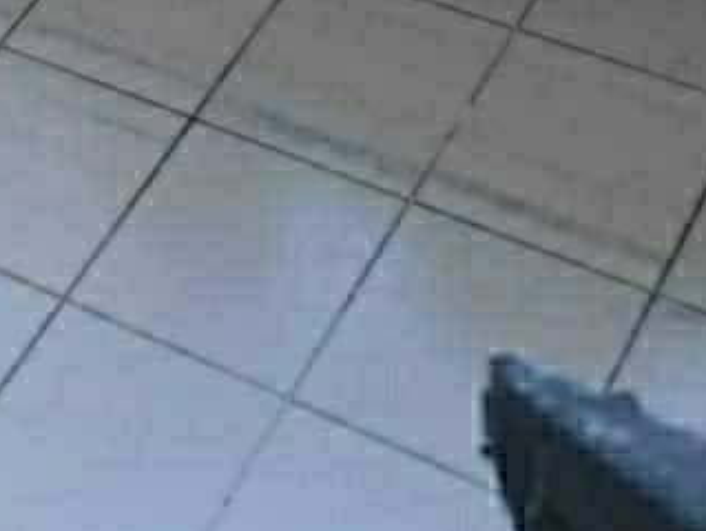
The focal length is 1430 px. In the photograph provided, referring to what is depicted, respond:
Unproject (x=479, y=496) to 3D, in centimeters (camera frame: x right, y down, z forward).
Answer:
(12.3, 22.5, 139.4)

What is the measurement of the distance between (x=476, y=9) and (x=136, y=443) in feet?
2.160

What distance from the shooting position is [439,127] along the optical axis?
161.5 centimetres

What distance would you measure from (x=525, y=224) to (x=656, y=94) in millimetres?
231

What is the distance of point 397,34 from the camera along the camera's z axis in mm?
1684

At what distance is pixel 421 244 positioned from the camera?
1537 millimetres

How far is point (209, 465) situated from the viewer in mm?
1410

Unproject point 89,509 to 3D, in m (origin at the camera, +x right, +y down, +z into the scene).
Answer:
(-0.258, 0.240, 1.388)

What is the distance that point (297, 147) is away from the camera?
1604 millimetres

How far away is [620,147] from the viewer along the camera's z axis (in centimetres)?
158.8

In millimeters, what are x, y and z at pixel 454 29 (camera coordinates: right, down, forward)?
(118, -275, 1687)

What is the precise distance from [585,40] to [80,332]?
0.666m

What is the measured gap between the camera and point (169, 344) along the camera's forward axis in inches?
58.29

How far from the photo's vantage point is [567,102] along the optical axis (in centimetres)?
162.2

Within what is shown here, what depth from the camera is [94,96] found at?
5.402 ft

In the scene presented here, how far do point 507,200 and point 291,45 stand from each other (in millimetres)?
327

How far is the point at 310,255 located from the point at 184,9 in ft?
1.230

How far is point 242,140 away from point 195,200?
9.3 cm
